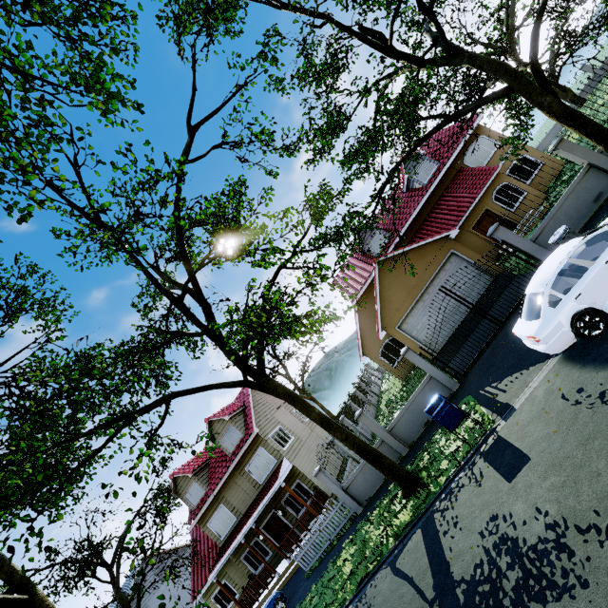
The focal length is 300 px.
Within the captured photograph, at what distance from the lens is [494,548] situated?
5539mm

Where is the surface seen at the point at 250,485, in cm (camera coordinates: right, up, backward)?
(-345, -1169, -1953)

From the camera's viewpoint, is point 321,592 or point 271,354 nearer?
point 321,592

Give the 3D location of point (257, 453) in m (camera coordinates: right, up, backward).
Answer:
(-2.95, -9.57, -19.45)

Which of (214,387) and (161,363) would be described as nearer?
(161,363)

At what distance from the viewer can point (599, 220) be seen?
32.9 feet

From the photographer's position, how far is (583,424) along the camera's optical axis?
5508mm

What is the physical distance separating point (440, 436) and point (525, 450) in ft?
14.3

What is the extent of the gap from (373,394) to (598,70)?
3607 centimetres

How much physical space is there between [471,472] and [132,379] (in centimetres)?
867

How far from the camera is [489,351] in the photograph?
11398mm

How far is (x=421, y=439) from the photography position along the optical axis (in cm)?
1205

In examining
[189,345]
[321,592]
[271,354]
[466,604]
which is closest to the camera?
[466,604]

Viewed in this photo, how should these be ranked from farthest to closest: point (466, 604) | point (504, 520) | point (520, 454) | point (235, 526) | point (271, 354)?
point (271, 354), point (235, 526), point (520, 454), point (504, 520), point (466, 604)

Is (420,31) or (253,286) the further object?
(420,31)

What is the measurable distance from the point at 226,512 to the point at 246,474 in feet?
10.3

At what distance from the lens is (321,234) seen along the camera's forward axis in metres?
15.6

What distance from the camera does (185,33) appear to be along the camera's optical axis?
28.3 ft

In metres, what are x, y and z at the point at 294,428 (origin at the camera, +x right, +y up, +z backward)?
(-0.66, -9.20, -22.39)

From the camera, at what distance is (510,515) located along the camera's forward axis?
570 cm

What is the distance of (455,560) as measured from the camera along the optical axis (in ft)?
20.5

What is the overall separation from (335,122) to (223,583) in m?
29.1

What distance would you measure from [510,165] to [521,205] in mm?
3952
